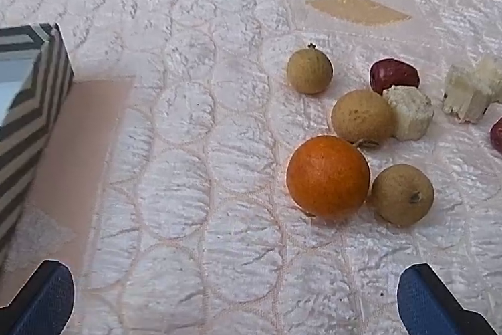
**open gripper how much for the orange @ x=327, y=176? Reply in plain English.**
The orange @ x=327, y=176 is roughly 31 millimetres across.

